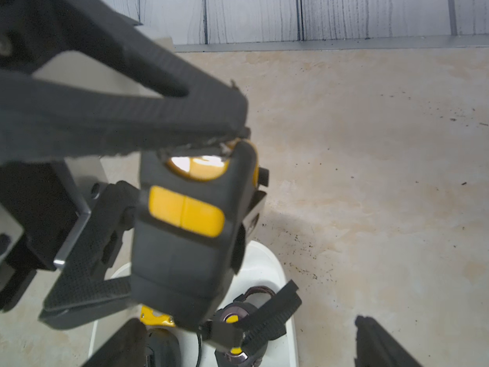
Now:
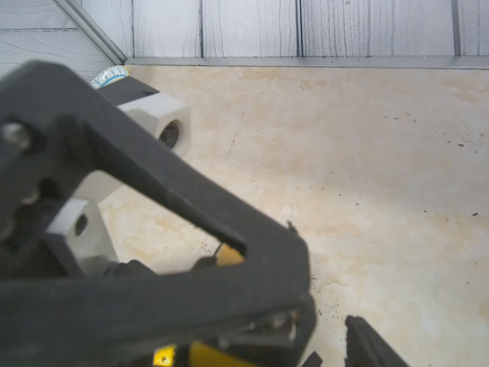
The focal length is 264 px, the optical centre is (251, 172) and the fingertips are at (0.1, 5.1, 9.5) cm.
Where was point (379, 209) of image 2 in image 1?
[373, 181]
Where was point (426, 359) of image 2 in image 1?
[413, 316]
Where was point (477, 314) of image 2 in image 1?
[462, 274]
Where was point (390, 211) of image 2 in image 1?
[383, 183]
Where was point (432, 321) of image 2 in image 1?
[419, 281]
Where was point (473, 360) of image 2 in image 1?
[456, 315]
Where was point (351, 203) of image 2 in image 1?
[347, 176]
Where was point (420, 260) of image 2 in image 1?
[410, 227]
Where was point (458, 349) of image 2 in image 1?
[443, 306]
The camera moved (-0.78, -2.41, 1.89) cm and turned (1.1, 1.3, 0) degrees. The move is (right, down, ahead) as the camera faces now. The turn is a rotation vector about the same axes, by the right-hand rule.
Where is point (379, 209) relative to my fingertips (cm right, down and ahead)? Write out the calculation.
In image 1: (373, 181)
Lens distortion: small, but non-square pixels can throw off triangulation
Depth by eye ≈ 31.5 cm
Right of the camera ≈ 15.2 cm
Down from the camera ≈ 4.1 cm
From the fingertips = (right, down, depth) - fingertips = (15.2, 4.1, 31.5) - (0.1, 5.1, 9.5) = (15.1, -1.0, 22.0) cm
Between the fingers? no
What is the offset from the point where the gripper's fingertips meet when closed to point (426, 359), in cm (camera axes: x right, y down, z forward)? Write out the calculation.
In image 1: (413, 316)
Lens distortion: small
Without the rotation = (413, 316) rotated by (-1.1, -1.3, 0) degrees = (407, 321)
Parallax in y = 321 - 359 = -38 px
Pixels from centre = 321 - 172 = 149 px
Depth = (focal length * move down - pixels from centre * move ahead) / parallax = (264 * (-2.41) - 149 * 1.89) / (-38) = (-636.24 - 281.61) / (-38) = -917.85 / (-38) = 24.2 cm
Right of the camera ≈ 16.1 cm
Down from the camera ≈ 15.9 cm
From the fingertips = (right, down, depth) - fingertips = (16.1, 15.9, 24.2) - (0.1, 5.1, 9.5) = (16.0, 10.8, 14.7) cm
Between the fingers? no
